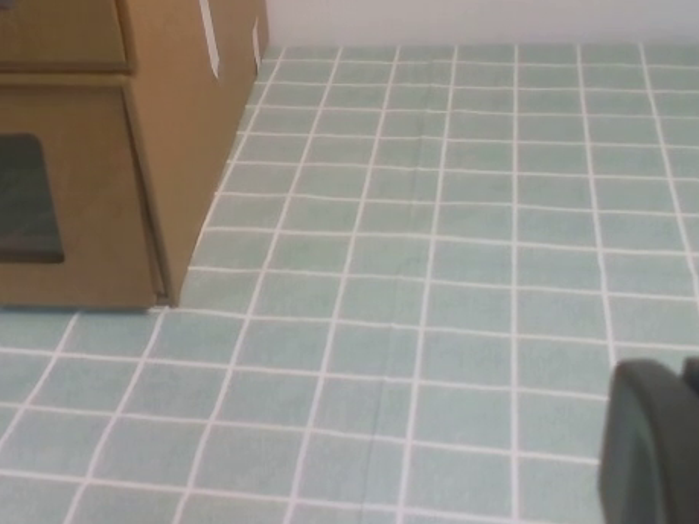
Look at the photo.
(1) Depth comparison between the spot at (439, 175) and the spot at (634, 69): which is farther?
Solution: The spot at (634, 69)
(2) Does the camera see the spot at (89, 447) at a greater distance than the spot at (678, 47)? (Y/N)
Solution: N
(3) For this image, is the camera closer to the spot at (195, 128) or not, when compared with the spot at (574, 61)? (Y/N)
Solution: Y
(4) Is the spot at (26, 287) less than 100 cm away from where the picture was taken? (Y/N)
Solution: Y
